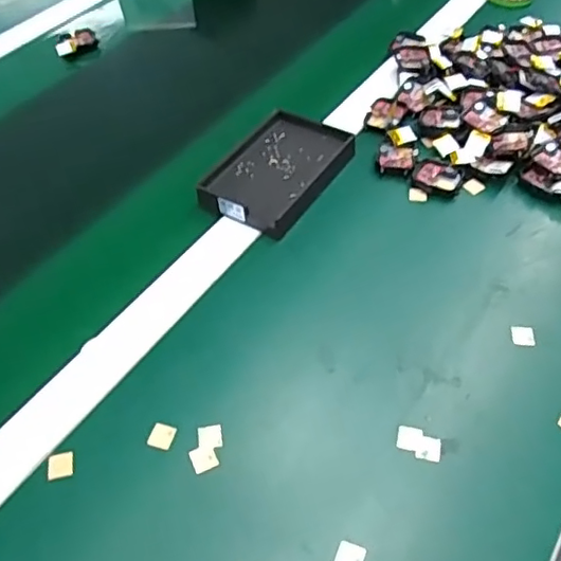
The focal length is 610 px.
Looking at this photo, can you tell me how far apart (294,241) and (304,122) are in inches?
5.86

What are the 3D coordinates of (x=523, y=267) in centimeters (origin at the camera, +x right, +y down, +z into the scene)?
(20.1, -1.1, 50.2)

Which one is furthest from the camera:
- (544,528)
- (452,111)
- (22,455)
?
(452,111)

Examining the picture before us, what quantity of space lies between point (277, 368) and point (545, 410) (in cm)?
18.9

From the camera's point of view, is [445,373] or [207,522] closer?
[207,522]

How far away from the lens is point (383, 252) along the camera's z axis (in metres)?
0.523

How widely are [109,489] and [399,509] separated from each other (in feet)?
0.599

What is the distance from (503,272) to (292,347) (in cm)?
18.7

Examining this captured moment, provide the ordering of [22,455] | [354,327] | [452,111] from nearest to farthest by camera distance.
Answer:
[22,455]
[354,327]
[452,111]

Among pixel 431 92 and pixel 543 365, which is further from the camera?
pixel 431 92

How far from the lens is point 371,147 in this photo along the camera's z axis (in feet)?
1.935

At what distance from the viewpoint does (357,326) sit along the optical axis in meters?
0.476

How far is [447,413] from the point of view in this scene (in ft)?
1.385

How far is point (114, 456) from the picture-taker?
1.344 feet

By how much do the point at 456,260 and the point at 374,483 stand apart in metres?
0.211

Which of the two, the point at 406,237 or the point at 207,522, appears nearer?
the point at 207,522

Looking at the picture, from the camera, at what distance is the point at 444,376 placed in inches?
17.40

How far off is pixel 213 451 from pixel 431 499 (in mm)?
143

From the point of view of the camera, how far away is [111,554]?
0.370 meters

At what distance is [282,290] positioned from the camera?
1.637 feet

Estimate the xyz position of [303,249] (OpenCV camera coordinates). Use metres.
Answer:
(0.020, -0.027, 0.523)

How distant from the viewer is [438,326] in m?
0.470

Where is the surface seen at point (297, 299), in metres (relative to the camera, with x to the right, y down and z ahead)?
(0.014, 0.015, 0.495)
